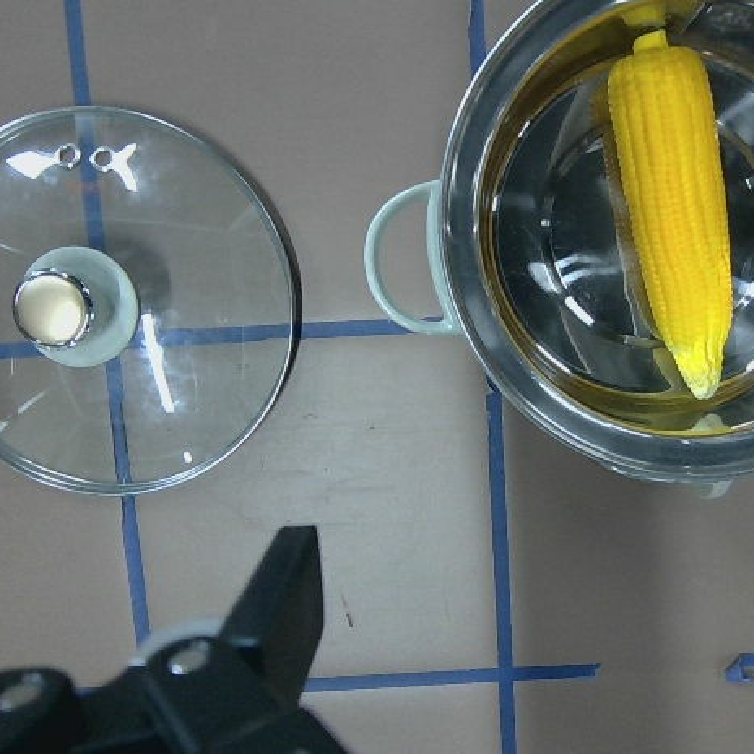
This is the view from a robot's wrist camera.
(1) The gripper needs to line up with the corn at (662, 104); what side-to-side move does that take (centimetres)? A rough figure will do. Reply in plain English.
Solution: I need to move sideways to line up with the corn at (662, 104), and the move is 7cm right.
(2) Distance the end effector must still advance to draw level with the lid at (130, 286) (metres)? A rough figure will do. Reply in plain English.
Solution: For the fingertips to be even with the lid at (130, 286), the arm must advance 0.28m.
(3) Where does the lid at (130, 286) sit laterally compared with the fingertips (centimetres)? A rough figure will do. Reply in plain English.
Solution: The left/right gap between the gripper fingers and the lid at (130, 286) measures 23cm left.
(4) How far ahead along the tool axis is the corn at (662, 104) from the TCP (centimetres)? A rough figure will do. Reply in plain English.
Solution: Measured along the approach axis, the fingertips are short of the corn at (662, 104) by 24cm.
